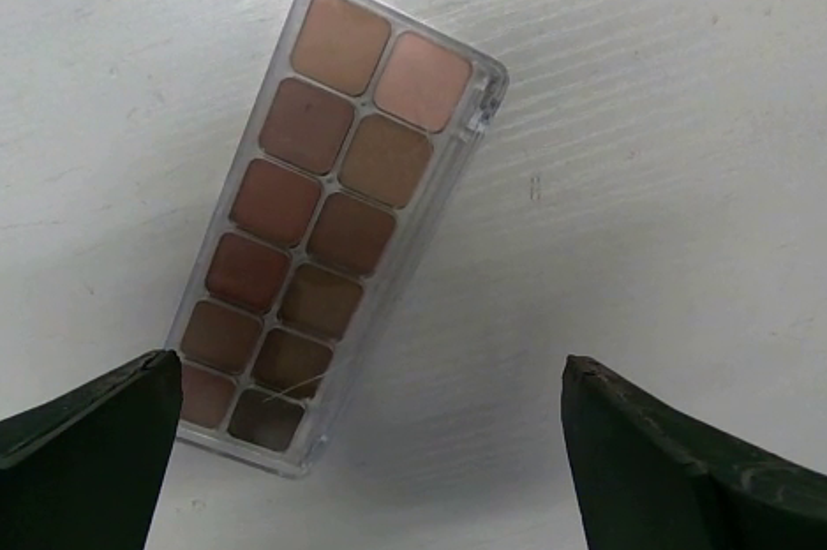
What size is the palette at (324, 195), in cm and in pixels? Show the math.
Real span ≈ 13.2 cm
Opposite edges: (201, 443), (412, 20)
Apparent span = √((412 − 201)² + (443 − 20)²) = 473 px
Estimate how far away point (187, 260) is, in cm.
18.5
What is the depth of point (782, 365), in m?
0.204
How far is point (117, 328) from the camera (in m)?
0.193
